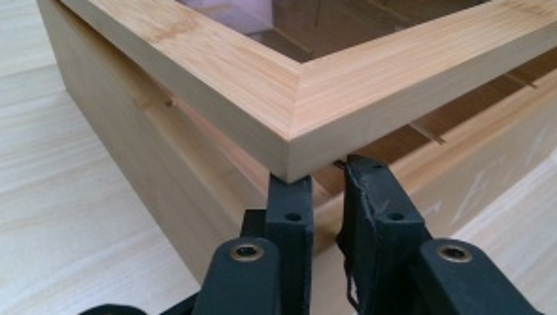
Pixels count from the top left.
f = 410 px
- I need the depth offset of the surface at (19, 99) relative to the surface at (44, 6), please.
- ~1.5in
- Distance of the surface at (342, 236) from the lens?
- ~3.9in
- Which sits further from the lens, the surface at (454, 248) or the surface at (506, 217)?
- the surface at (506, 217)
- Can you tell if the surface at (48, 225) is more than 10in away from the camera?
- no
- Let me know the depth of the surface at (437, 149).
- ~5.7in
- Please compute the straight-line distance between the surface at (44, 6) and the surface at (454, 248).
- ~9.8in
